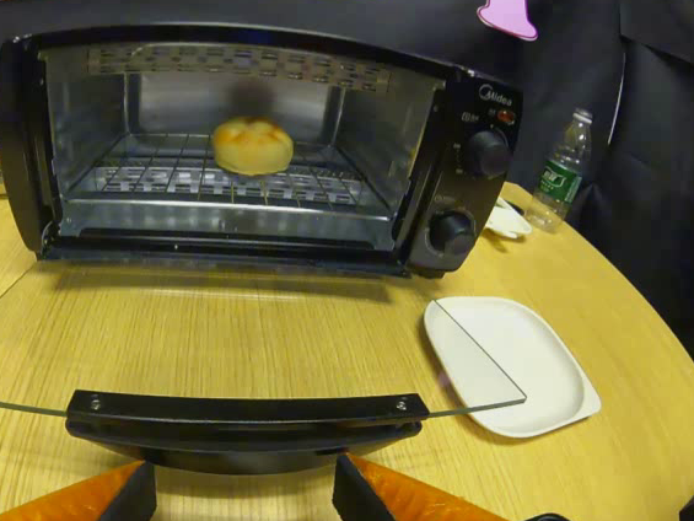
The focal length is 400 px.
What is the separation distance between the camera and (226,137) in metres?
0.280

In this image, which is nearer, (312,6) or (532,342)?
(532,342)

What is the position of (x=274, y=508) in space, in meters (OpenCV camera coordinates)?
(-0.025, 0.123, 0.139)

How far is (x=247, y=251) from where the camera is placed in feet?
0.852

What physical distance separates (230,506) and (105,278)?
0.191 meters

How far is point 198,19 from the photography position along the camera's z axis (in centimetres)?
47.6

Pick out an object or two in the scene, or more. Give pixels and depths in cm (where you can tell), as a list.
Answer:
- empty white plate (510, 363): 25.8 cm
- water bottle (560, 171)
- black handle (245, 418): 12.0 cm
- black electric oven (258, 148): 28.3 cm

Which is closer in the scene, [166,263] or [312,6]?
[166,263]

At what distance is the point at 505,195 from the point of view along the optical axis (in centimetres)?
61.4

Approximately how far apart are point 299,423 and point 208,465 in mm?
40

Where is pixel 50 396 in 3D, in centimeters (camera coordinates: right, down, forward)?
(-14.9, 7.9, 14.8)

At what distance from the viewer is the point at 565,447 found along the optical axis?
205mm

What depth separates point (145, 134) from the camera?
347 mm

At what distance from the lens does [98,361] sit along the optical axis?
0.578ft

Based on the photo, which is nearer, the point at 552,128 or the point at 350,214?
the point at 350,214

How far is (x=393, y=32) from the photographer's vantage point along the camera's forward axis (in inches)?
22.85

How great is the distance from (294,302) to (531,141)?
0.773m

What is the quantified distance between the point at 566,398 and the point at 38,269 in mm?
404
